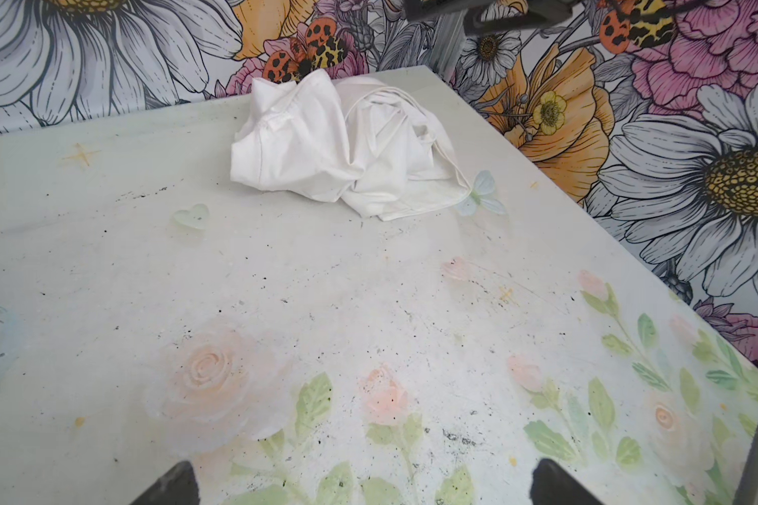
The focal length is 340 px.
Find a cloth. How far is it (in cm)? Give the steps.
Location: (346, 141)
Endpoints: (342, 199), (374, 79)
Apparent size = sqrt((374 - 342)^2 + (199 - 79)^2) = 124 px
Real size ≈ 14.2 cm
Distance from the camera = focal length * real size / apparent size = 340 * 14.2 / 124 = 38.9 cm
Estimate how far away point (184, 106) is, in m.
0.435
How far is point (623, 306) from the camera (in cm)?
44.3
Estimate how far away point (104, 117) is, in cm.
39.2
